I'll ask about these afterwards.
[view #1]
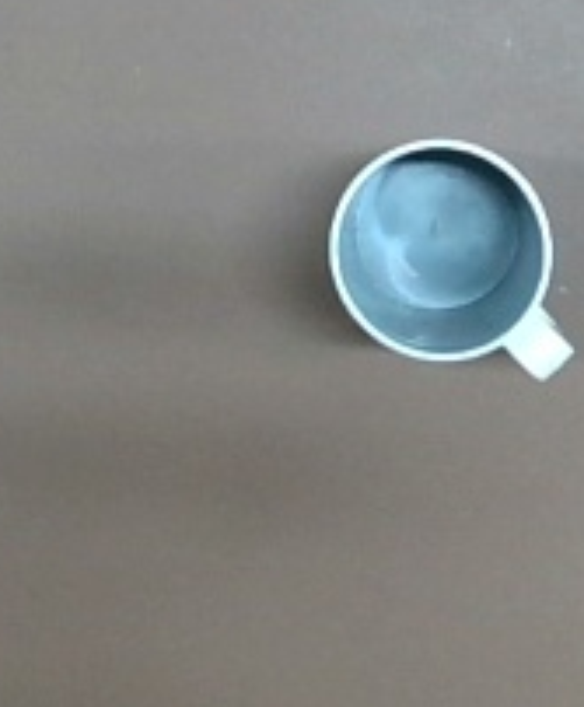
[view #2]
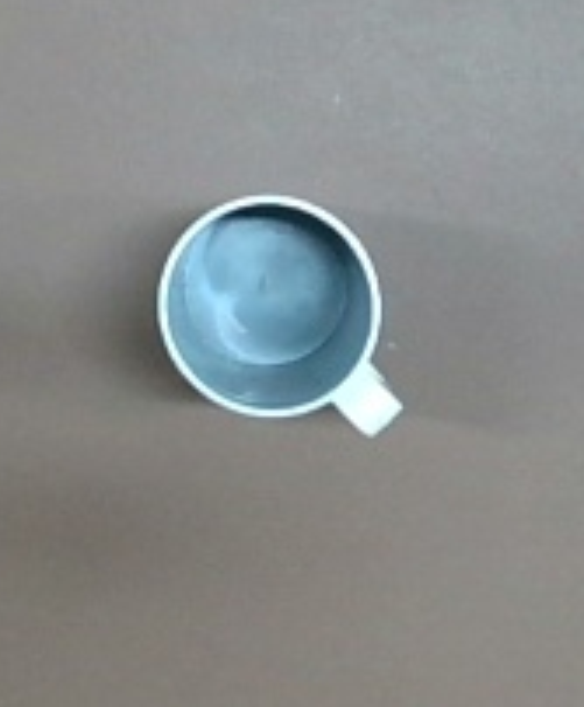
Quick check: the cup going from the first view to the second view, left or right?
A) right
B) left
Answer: B)
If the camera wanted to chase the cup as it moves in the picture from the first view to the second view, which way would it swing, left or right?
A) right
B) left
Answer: B)
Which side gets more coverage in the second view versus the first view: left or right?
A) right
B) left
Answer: A)
